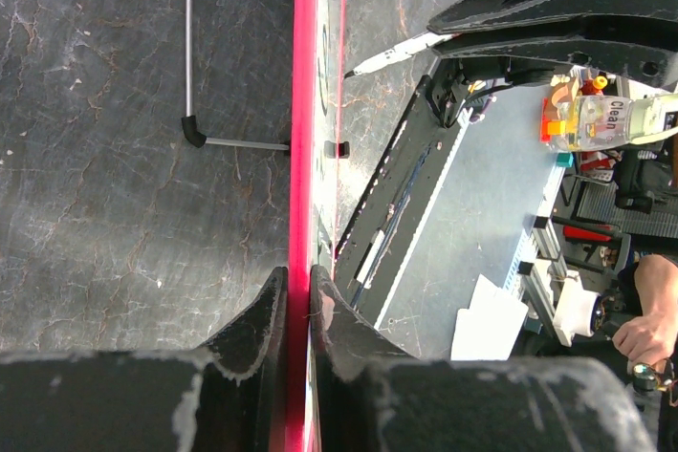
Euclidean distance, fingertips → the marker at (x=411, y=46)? Something like 0.175 m.
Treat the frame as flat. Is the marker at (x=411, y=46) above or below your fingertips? The marker at (x=411, y=46) appears above the fingertips in the frame.
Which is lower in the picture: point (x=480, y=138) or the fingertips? In the picture, the fingertips appear lower than point (x=480, y=138).
